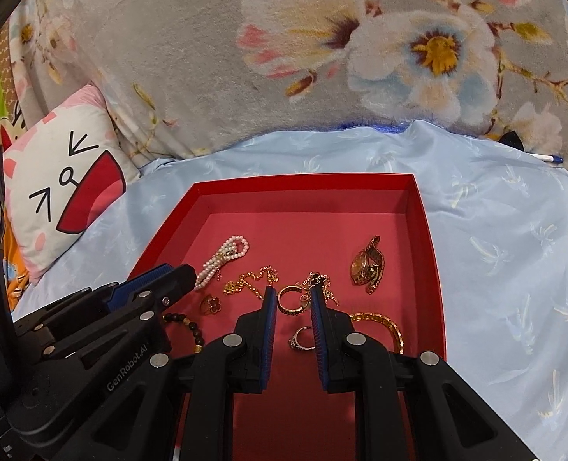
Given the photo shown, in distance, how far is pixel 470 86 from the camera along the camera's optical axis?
208mm

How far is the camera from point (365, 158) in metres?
0.260

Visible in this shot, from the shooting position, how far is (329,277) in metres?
0.198

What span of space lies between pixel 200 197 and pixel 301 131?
0.622 ft

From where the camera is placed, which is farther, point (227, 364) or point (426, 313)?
point (426, 313)

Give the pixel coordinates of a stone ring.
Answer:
(302, 339)

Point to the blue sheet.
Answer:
[507,265]

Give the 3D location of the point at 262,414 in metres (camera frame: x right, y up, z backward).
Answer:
(-0.016, -0.125, -0.128)

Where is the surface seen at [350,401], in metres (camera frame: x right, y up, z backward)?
(0.042, -0.111, -0.124)

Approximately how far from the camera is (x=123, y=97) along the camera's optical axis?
1.159 ft

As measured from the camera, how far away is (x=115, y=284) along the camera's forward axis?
124mm

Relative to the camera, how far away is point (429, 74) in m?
0.222

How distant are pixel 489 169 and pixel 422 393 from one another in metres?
0.281

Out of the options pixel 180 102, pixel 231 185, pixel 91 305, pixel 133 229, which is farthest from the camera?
pixel 180 102

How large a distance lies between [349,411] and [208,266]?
0.170m

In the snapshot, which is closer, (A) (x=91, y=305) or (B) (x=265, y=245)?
(A) (x=91, y=305)

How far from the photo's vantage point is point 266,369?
0.229 feet

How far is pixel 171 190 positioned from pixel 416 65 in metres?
0.396

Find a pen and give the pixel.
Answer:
(549, 158)

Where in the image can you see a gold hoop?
[291, 300]

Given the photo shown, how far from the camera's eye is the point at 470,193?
0.652 feet

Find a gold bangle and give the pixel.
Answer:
(387, 323)
